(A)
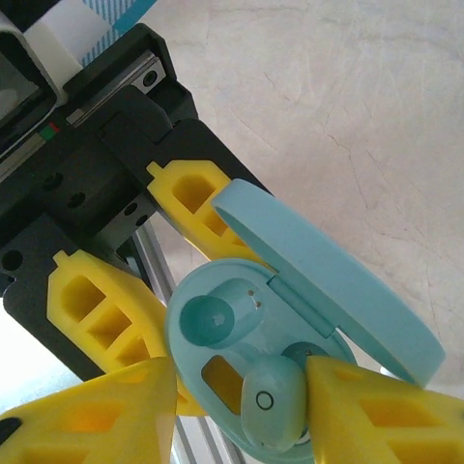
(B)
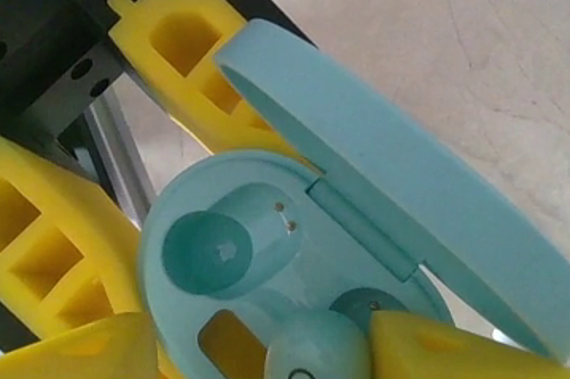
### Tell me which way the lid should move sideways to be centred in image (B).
left

